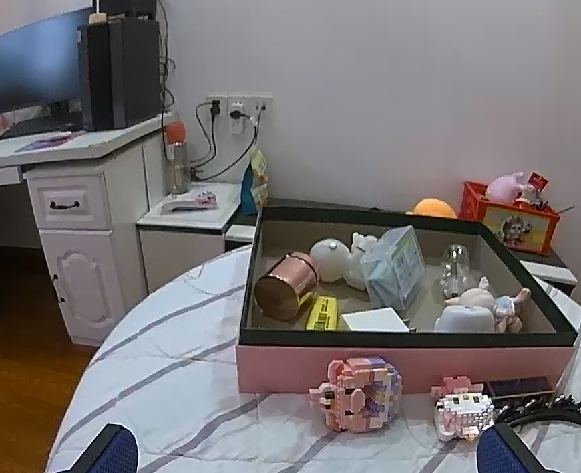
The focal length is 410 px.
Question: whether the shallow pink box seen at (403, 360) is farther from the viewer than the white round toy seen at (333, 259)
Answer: nope

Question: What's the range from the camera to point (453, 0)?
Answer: The depth is 1.190 m.

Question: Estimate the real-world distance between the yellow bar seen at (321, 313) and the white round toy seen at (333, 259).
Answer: Close to 0.067 m.

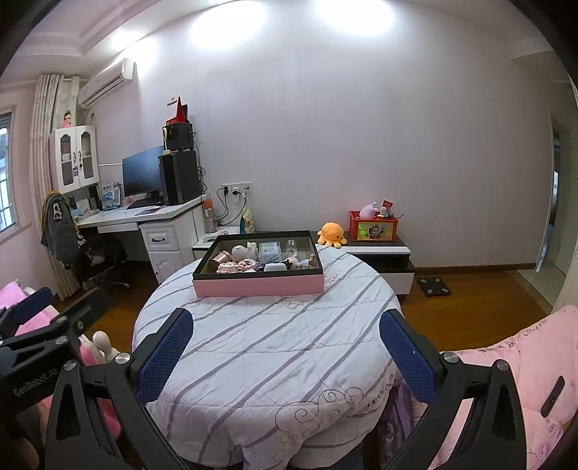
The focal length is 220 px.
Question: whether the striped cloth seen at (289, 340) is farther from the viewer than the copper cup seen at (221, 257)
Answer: nope

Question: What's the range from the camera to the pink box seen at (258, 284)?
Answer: The depth is 0.450 m.

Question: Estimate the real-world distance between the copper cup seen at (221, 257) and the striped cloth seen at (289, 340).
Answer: Close to 0.287 m.

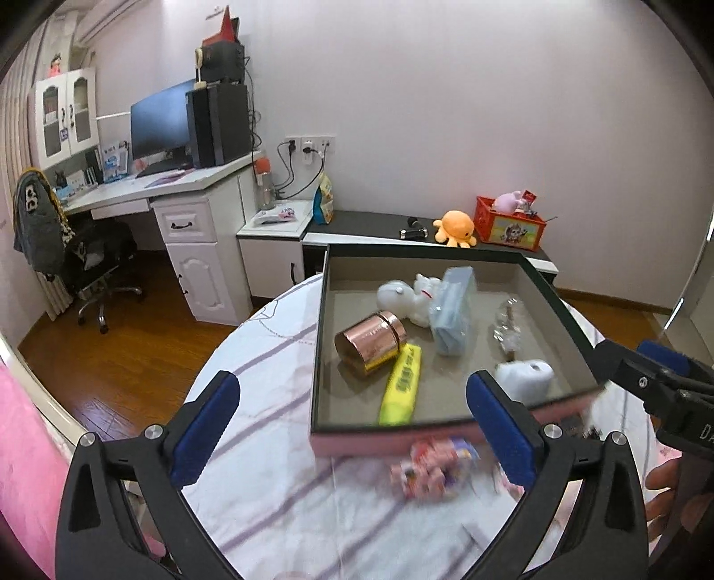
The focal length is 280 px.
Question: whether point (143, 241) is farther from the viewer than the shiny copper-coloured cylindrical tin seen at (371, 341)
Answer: yep

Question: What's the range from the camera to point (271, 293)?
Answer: The depth is 1.288 m.

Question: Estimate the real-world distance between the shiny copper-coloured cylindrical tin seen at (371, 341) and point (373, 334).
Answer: Close to 0.007 m.

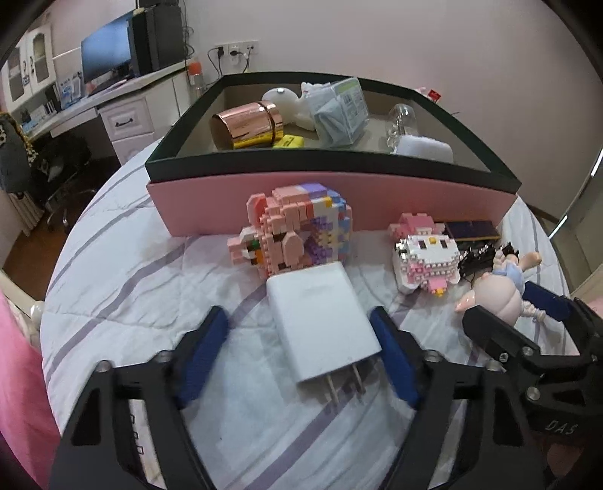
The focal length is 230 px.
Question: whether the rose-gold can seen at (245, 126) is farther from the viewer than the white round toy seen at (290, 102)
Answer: nope

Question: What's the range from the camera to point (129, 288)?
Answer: The depth is 0.113 m.

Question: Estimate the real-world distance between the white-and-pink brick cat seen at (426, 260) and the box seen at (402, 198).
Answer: Close to 0.042 m.

